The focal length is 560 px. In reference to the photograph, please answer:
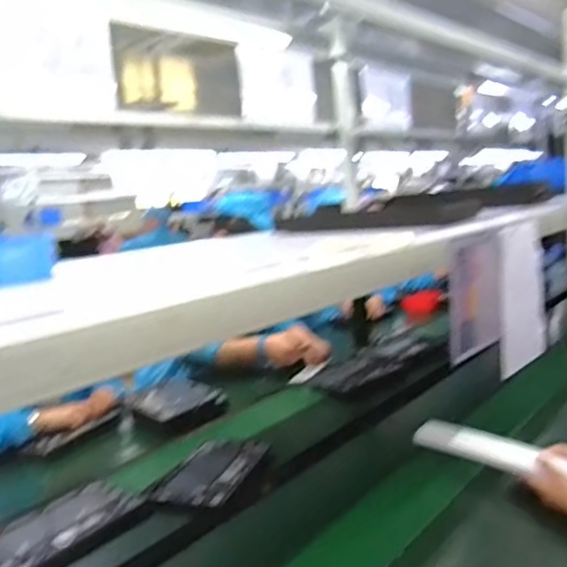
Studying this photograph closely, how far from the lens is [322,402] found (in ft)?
4.86

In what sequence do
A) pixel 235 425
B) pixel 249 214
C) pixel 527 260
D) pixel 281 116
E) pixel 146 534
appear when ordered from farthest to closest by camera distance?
pixel 249 214 → pixel 281 116 → pixel 235 425 → pixel 527 260 → pixel 146 534

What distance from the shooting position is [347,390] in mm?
1536

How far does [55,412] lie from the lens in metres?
1.39

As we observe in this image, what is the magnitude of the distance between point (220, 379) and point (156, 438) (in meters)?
0.30

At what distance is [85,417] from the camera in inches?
56.24

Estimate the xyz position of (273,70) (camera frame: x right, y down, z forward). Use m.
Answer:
(-0.027, -0.605, 1.596)

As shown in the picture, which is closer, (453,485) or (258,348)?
(453,485)

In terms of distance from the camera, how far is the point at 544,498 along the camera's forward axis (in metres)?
0.91

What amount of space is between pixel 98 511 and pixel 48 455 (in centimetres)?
39.2

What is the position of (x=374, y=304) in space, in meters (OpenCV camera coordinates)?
(0.395, 0.093, 2.446)

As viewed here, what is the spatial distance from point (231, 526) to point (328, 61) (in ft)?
4.65

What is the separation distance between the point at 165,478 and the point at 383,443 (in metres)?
0.47

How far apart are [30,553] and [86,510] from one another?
0.439ft

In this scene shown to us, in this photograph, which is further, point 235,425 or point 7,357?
point 235,425

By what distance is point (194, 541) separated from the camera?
0.94 m

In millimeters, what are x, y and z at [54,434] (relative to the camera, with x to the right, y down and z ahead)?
(-558, 369, 1373)

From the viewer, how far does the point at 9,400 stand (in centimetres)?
41.4

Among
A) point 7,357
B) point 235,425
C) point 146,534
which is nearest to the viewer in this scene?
point 7,357

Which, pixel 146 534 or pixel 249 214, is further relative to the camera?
pixel 249 214

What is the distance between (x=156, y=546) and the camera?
0.94 meters

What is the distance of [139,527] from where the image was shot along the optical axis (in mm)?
994

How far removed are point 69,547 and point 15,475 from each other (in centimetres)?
46.7
